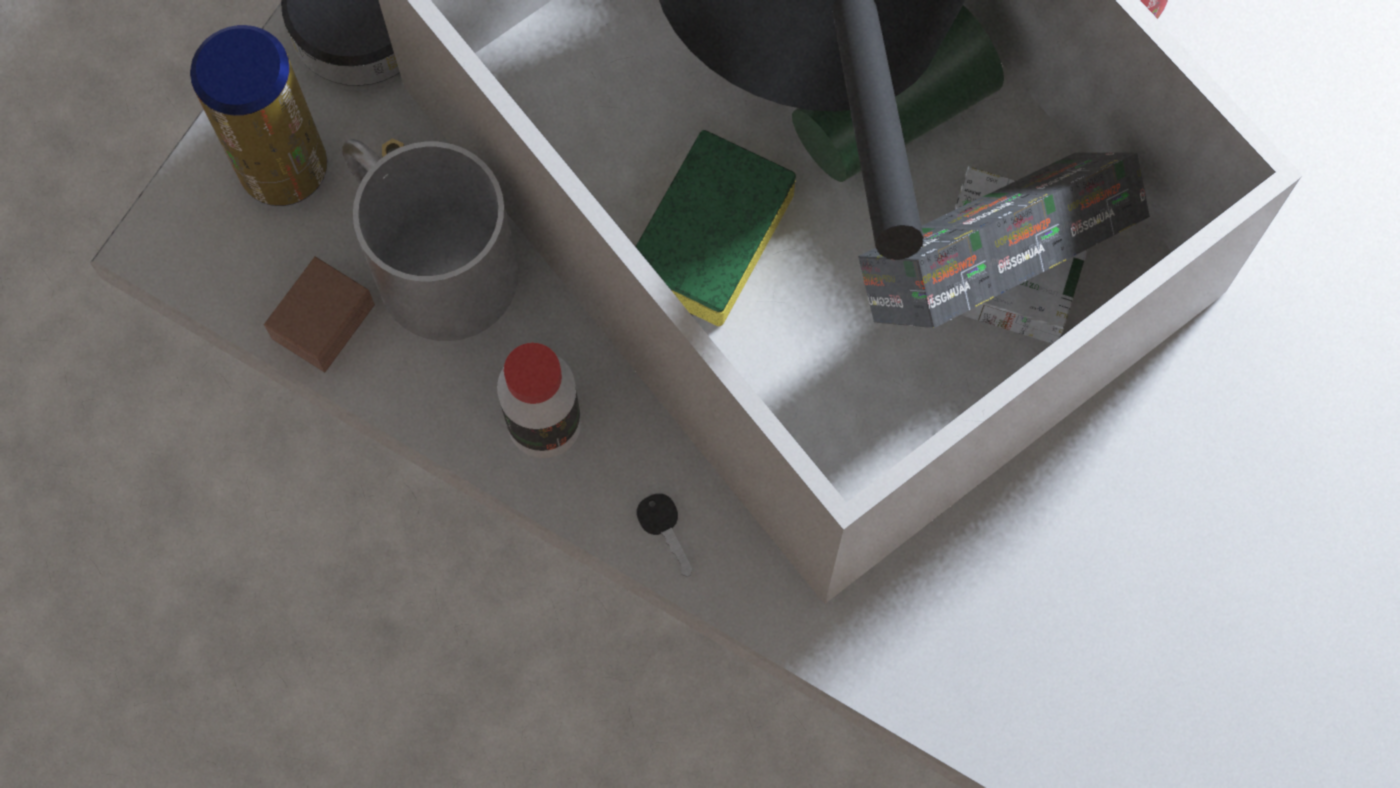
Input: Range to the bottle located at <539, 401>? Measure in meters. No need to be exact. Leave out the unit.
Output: 1.2
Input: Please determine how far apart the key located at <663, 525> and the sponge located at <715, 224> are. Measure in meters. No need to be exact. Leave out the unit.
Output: 0.2
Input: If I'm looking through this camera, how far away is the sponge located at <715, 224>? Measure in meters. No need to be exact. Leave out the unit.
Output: 1.3
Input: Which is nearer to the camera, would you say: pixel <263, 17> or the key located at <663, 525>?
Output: key located at <663, 525>
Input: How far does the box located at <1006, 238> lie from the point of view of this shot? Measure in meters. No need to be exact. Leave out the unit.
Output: 1.2
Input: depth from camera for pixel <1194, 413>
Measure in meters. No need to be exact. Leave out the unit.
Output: 1.3
